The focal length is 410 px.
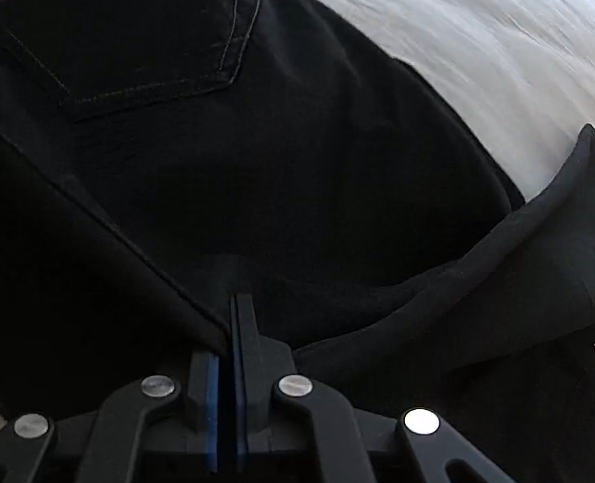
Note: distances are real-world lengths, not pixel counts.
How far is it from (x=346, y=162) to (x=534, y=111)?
0.247m

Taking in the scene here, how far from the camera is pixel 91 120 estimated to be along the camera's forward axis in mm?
168

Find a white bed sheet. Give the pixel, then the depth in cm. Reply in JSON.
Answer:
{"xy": [455, 1], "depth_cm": 35.0}

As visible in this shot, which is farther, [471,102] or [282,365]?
[471,102]

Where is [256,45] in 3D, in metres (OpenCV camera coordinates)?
(-0.018, -0.100, 0.193)

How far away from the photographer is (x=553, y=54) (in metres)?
0.395

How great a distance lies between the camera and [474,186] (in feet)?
0.652

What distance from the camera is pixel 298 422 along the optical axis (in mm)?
78

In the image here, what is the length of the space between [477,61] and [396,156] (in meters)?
0.199

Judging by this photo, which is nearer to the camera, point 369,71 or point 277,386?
point 277,386

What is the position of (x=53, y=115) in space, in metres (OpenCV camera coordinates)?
(-0.115, -0.059, 0.165)

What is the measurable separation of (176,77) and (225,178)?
0.202ft

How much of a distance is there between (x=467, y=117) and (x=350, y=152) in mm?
138

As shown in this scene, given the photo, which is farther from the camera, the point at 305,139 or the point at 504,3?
the point at 504,3

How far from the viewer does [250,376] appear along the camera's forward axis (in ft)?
0.285

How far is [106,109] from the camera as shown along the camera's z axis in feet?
0.561

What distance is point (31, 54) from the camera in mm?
171

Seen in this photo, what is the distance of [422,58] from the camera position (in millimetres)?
285
